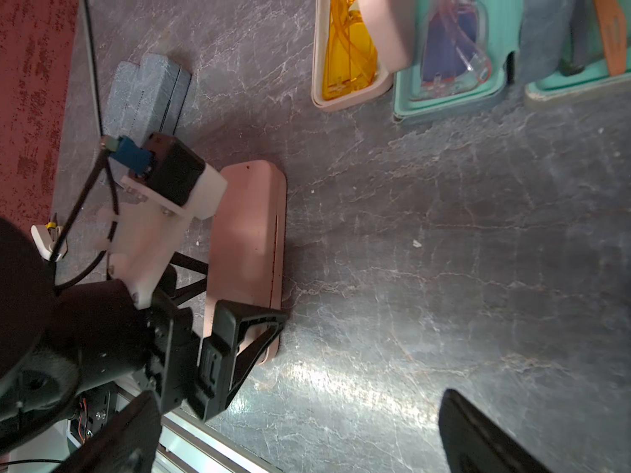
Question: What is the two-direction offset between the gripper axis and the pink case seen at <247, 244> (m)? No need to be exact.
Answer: left: 0.05, down: 0.02

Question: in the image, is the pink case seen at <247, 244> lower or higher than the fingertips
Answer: Higher

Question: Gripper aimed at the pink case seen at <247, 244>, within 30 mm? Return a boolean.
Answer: False

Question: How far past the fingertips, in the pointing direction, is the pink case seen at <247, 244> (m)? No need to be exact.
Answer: 0.16

